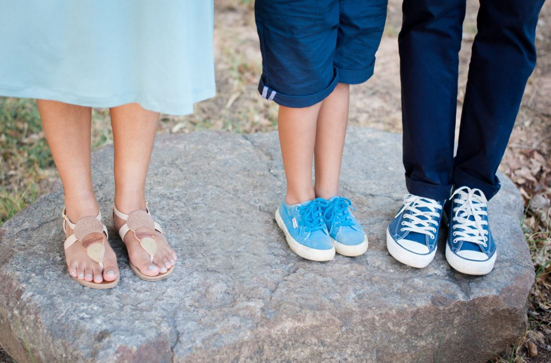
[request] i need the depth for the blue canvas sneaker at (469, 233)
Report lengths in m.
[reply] 1.65
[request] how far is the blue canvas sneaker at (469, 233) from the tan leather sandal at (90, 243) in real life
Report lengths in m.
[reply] 0.79
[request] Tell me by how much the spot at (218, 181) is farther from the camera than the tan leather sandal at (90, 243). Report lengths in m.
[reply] 0.37
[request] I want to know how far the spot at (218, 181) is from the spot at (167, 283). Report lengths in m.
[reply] 0.42
